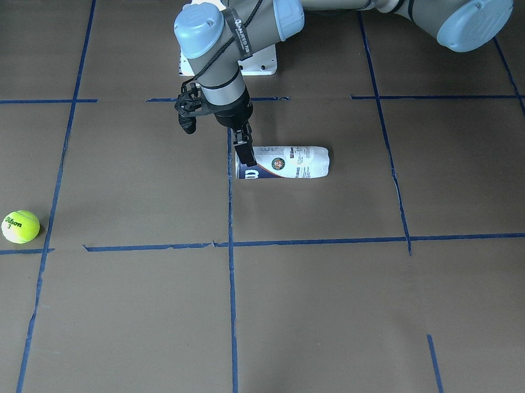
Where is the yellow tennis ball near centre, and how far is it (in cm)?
(18, 227), 76.7 cm
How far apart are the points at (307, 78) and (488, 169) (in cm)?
51.7
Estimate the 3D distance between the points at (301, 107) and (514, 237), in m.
0.595
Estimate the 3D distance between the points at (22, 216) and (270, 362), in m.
0.584
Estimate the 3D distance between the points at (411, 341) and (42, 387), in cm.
71.6
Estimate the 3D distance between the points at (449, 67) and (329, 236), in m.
0.637
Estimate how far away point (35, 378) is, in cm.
71.0
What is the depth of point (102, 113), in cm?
96.3
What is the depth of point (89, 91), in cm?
98.0
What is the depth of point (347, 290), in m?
0.807
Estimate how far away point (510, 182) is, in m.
0.929
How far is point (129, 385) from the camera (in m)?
0.712
